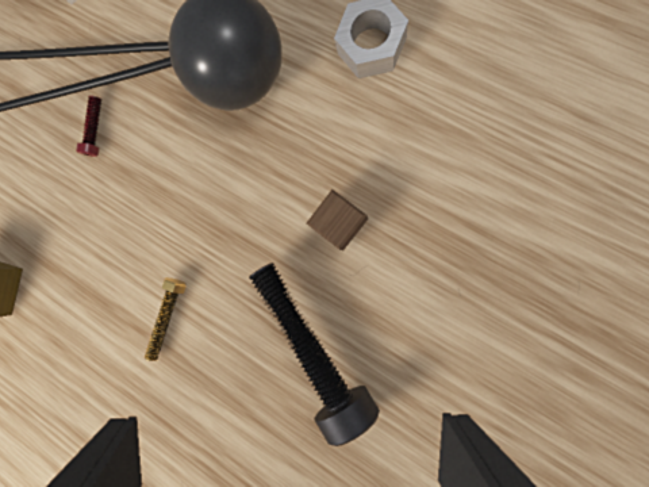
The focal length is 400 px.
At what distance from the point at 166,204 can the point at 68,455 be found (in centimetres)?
16.8

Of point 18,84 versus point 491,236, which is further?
point 18,84

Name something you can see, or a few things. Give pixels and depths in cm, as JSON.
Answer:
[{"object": "block", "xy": [337, 219], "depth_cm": 19.6}, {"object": "bolt", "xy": [164, 317], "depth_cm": 22.1}, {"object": "ball", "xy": [225, 52], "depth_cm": 17.5}, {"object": "nut", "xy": [367, 20], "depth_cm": 21.1}]

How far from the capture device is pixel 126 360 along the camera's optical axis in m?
0.234

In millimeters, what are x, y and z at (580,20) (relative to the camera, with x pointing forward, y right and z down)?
(203, 125, -109)

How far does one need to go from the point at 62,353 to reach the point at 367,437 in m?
0.192

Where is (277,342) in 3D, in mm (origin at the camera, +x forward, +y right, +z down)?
(220, -26, 56)

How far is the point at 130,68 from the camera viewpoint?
0.788 ft

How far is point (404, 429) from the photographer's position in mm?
208

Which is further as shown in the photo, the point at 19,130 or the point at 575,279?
the point at 19,130

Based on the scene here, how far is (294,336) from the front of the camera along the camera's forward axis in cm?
19.9

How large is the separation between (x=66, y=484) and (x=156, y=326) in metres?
0.164

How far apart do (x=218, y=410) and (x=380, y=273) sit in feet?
0.397

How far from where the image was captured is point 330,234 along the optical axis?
19.6 cm

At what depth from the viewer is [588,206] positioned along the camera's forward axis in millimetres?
200

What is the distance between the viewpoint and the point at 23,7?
254 mm

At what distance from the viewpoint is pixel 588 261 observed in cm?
19.9
